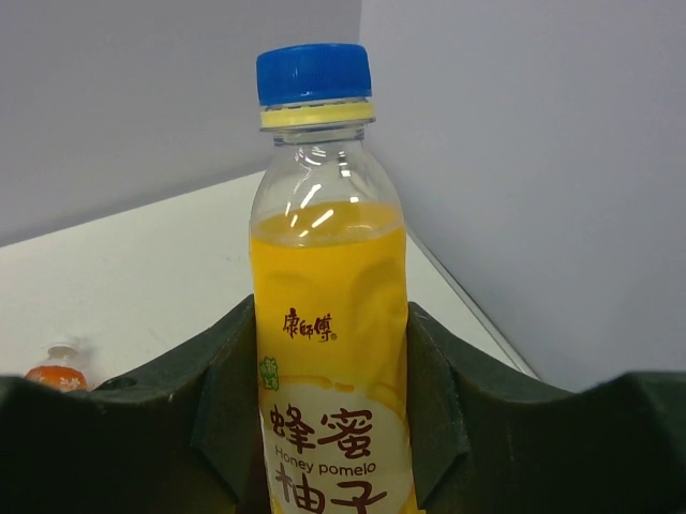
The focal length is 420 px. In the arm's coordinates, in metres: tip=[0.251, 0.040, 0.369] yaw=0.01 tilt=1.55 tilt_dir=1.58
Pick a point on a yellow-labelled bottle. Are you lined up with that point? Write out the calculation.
Yellow-labelled bottle: at (327, 229)
Where the gripper would land if lowered straight down: (332, 308)
Error right in the picture ≈ -0.002 m
Error up in the picture ≈ -0.003 m
Picture right, in the arm's axes = (cos(yaw), sin(yaw)) = (cos(0.01), sin(0.01)) = (1.000, 0.010)
Picture up, in the arm's axes = (-sin(yaw), cos(yaw)) = (-0.010, 1.000)
Move = error right · picture right + error up · picture up = -0.002 · (1.000, 0.010) + (-0.003) · (-0.010, 1.000) = (-0.002, -0.003) m
New position = tip + move = (0.251, 0.040) + (-0.002, -0.003) = (0.249, 0.037) m
Length of the move = √((-0.002)² + (-0.003)²) = 0.004 m
Lined up (within 0.02 m)? 0.004 < 0.02, so yes
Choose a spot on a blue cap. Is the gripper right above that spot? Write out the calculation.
Blue cap: at (325, 70)
Where the gripper would land if lowered straight down: (332, 308)
Error right in the picture ≈ -0.003 m
Error up in the picture ≈ 0.030 m
Picture right, in the arm's axes = (cos(yaw), sin(yaw)) = (cos(0.01), sin(0.01)) = (1.000, 0.010)
Picture up, in the arm's axes = (-sin(yaw), cos(yaw)) = (-0.010, 1.000)
Move = error right · picture right + error up · picture up = -0.003 · (1.000, 0.010) + 0.030 · (-0.010, 1.000) = (-0.003, 0.030) m
New position = tip + move = (0.251, 0.040) + (-0.003, 0.030) = (0.248, 0.070) m
Length of the move = √((-0.003)² + 0.030²) = 0.030 m
Lined up (within 0.02 m)? 0.030 ≥ 0.02, so no
